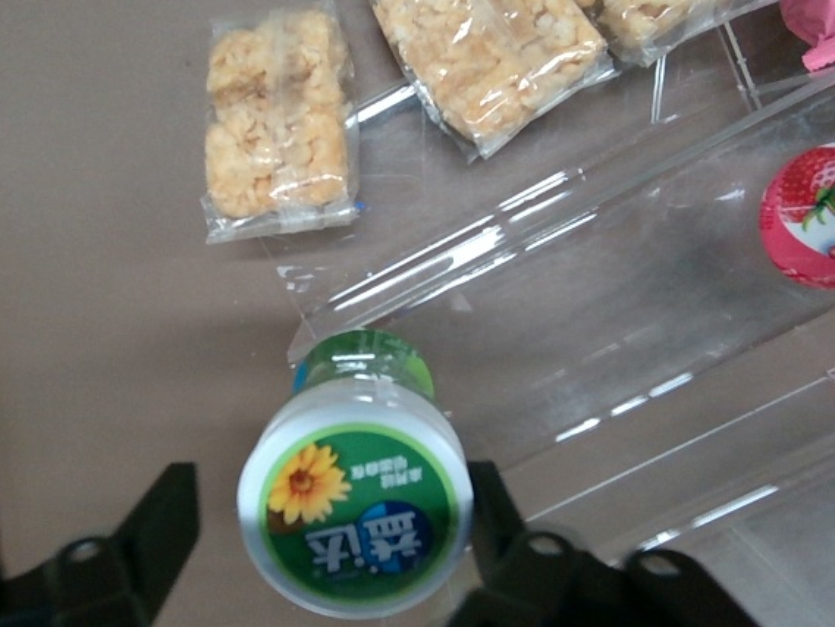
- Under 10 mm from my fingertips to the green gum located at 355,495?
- No
